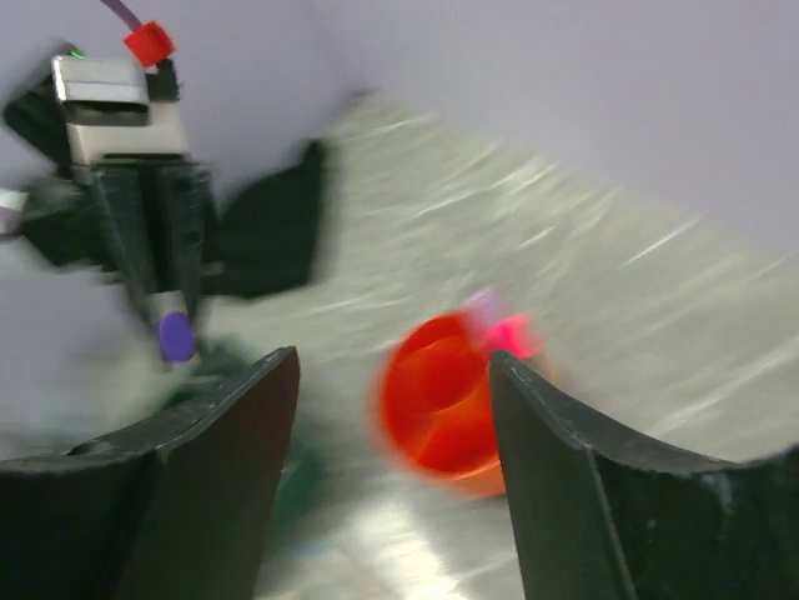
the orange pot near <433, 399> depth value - 16.0 inches
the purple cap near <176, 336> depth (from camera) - 11.1 inches
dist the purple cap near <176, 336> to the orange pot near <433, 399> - 8.2 inches
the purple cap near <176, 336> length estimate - 1.1 inches
